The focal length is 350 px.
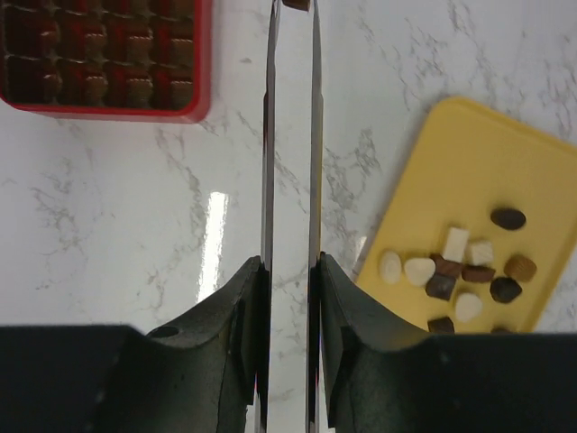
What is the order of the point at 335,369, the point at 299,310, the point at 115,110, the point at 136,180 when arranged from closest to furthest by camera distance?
1. the point at 335,369
2. the point at 115,110
3. the point at 136,180
4. the point at 299,310

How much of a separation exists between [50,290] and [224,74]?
1.024 feet

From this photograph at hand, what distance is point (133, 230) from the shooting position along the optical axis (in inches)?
15.52

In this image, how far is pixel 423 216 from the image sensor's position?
0.400 meters

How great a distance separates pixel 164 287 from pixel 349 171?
0.247 meters

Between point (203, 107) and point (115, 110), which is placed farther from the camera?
point (203, 107)

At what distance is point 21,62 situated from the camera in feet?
1.082

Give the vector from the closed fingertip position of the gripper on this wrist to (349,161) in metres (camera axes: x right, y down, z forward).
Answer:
(0.063, -0.080, 0.244)

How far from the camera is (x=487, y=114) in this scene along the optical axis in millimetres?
387

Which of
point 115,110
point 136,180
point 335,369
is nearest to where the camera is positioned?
point 335,369

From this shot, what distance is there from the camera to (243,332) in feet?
0.280

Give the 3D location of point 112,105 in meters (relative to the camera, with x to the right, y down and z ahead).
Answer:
(-0.179, -0.110, 0.345)

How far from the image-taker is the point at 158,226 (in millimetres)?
395

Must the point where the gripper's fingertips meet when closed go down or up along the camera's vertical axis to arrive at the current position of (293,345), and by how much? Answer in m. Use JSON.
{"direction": "down", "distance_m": 0.132}

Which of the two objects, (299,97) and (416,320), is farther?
(416,320)

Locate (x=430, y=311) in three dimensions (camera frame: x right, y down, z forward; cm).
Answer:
(16.1, 11.1, 41.5)

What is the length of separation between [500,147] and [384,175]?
0.442ft

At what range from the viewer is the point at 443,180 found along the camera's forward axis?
0.396m

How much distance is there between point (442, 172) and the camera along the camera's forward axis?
1.295ft

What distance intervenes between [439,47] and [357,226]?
0.215 metres

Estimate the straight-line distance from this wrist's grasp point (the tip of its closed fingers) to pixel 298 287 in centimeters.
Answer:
26.7

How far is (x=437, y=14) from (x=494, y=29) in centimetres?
6.5

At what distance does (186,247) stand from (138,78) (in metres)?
0.186

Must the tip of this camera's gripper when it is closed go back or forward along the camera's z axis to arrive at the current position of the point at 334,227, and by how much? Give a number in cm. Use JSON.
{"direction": "forward", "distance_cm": 25.2}

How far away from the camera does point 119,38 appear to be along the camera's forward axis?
0.341m

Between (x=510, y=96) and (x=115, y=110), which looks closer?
(x=115, y=110)

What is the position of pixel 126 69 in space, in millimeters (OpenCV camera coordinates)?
(-169, -150, 354)
